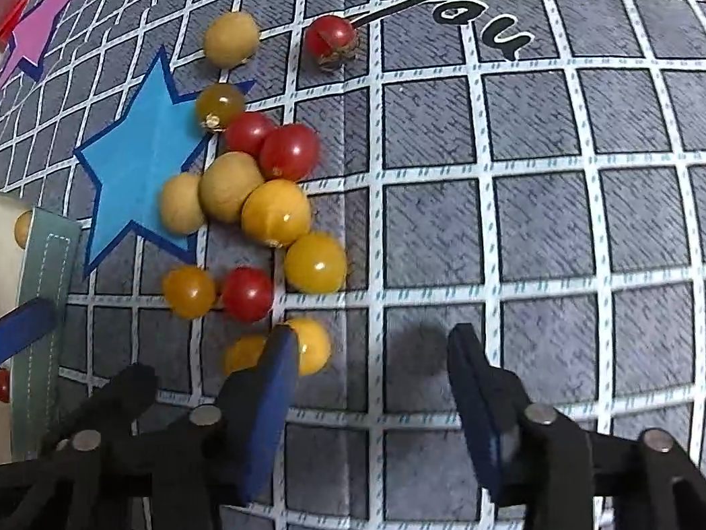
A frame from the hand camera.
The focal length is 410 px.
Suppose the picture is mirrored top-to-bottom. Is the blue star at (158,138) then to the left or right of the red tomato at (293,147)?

left

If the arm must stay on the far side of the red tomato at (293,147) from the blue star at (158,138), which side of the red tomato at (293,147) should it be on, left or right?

right

